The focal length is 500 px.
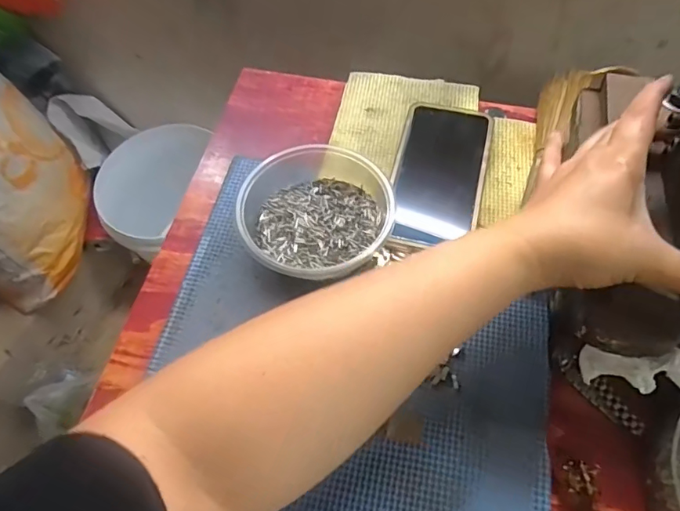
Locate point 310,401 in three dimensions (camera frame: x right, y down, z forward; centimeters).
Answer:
(-1.4, 6.8, 23.3)

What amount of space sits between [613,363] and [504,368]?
2.64 inches

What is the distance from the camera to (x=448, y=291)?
259 millimetres

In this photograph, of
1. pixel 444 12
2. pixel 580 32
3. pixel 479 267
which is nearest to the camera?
pixel 479 267

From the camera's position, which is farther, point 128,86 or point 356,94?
point 128,86

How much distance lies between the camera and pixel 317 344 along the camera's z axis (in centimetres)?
23.3

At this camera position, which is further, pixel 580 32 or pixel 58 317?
pixel 58 317

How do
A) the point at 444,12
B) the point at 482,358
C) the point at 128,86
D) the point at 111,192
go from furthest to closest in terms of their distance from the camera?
the point at 128,86 → the point at 111,192 → the point at 444,12 → the point at 482,358

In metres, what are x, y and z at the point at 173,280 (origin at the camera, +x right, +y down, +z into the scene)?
(-0.135, 0.020, 0.403)

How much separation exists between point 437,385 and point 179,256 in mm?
231

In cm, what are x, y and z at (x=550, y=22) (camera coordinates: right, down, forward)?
(23.6, -26.1, 55.7)

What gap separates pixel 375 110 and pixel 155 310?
0.886 ft

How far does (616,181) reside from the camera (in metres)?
0.278

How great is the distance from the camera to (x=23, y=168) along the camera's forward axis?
841 millimetres

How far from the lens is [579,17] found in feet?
1.774

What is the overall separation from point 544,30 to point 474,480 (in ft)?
1.622

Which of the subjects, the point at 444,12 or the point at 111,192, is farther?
the point at 111,192

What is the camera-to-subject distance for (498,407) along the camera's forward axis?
33.2 cm

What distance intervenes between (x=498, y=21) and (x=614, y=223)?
0.408 meters

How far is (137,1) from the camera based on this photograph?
886 mm

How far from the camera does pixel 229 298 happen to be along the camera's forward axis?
0.390 m

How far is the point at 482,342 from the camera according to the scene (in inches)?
14.04

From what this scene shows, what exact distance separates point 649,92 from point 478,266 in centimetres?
16.2
